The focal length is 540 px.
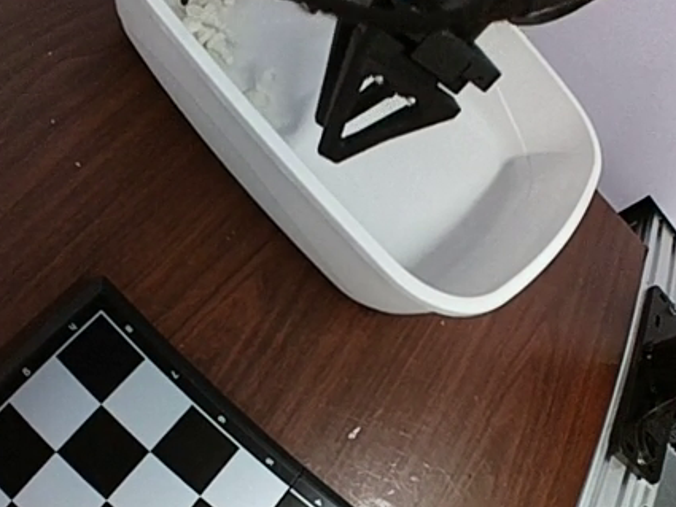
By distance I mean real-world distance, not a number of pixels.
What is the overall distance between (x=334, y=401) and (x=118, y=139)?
20.2 centimetres

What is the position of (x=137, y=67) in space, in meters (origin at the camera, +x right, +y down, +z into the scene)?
(-0.135, -0.125, 0.328)

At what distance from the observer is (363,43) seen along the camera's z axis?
242mm

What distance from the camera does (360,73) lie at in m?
0.254

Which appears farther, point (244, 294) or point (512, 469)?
point (512, 469)

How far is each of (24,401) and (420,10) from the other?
0.869 ft

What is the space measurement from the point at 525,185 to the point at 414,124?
0.567 feet

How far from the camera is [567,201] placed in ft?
1.163

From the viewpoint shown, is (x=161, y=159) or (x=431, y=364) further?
(x=431, y=364)

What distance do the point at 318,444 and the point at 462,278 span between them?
0.426 ft

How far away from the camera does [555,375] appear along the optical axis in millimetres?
377

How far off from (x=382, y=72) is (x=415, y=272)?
0.472 feet

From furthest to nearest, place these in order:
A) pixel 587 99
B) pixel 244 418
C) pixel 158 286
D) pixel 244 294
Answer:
1. pixel 587 99
2. pixel 244 294
3. pixel 158 286
4. pixel 244 418

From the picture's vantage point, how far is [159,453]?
9.00 inches

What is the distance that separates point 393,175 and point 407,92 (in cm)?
12.1

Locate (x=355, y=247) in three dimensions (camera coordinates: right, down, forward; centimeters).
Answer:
(0.8, -0.3, 25.0)

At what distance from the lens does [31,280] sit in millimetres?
248

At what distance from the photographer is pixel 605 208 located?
50.1 cm

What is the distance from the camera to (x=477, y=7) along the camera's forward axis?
23.9cm

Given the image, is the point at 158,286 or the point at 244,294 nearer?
the point at 158,286

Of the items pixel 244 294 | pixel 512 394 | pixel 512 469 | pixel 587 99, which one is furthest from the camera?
pixel 587 99

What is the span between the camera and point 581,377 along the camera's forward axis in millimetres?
388

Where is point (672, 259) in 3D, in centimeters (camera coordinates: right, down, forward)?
(38.0, 0.3, 52.9)
